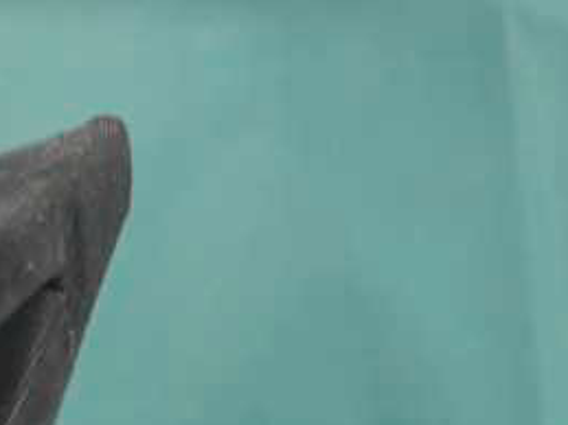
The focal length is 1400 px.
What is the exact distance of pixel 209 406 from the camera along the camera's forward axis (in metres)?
0.488

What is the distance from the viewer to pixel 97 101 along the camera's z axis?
57.6 centimetres

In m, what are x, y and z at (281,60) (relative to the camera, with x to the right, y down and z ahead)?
(-0.001, -0.065, 0.592)

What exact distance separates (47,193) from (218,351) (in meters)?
0.370

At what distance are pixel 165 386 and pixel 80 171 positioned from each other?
353mm

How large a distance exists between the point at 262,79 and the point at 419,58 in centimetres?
6.9

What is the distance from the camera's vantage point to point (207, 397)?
491 mm

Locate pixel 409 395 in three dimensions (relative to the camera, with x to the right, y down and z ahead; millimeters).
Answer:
(44, 64, 492)

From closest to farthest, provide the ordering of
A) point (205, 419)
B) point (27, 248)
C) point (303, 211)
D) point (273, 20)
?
1. point (27, 248)
2. point (205, 419)
3. point (303, 211)
4. point (273, 20)

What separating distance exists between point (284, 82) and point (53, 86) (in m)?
0.095

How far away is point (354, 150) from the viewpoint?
0.562 meters

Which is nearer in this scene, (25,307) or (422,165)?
(25,307)

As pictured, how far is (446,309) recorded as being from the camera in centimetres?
51.4

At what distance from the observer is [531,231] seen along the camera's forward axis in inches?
21.15

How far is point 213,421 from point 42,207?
357 mm

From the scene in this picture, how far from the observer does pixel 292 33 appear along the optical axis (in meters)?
0.602

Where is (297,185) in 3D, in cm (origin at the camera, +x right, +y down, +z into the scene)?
(0.5, -1.1, 55.1)

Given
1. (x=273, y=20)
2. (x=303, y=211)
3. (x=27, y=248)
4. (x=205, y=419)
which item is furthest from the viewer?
(x=273, y=20)

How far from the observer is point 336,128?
568mm

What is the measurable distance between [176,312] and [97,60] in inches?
5.24

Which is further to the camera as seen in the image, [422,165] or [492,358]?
[422,165]

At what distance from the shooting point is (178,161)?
0.557 m
